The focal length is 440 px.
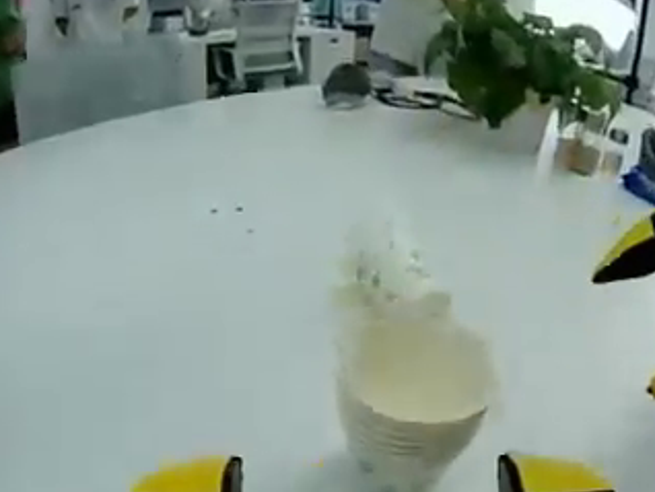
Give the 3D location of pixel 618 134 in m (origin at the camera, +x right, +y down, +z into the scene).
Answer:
(0.584, -0.233, 0.721)

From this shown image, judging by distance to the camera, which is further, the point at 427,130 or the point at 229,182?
the point at 427,130

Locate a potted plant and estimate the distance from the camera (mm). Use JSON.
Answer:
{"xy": [522, 62], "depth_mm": 643}

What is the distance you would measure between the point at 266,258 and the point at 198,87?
2.662 meters

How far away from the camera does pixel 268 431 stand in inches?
11.27

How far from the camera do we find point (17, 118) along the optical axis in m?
0.798

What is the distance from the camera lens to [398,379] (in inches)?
8.02

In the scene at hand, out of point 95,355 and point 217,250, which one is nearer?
point 95,355

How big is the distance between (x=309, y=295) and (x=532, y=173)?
0.510 metres

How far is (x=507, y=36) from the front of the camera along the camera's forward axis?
2.129 feet

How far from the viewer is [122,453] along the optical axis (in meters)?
0.260

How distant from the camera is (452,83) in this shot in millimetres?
818

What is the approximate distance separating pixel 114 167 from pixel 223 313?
446 mm

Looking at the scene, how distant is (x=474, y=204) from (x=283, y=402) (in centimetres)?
40.8

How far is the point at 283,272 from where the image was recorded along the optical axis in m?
0.444

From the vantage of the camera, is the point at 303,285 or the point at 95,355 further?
the point at 303,285

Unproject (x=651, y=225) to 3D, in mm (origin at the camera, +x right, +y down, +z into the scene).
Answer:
(185, -13, 200)

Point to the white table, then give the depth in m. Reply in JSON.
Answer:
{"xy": [110, 299], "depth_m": 0.399}

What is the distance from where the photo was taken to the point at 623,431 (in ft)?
0.876
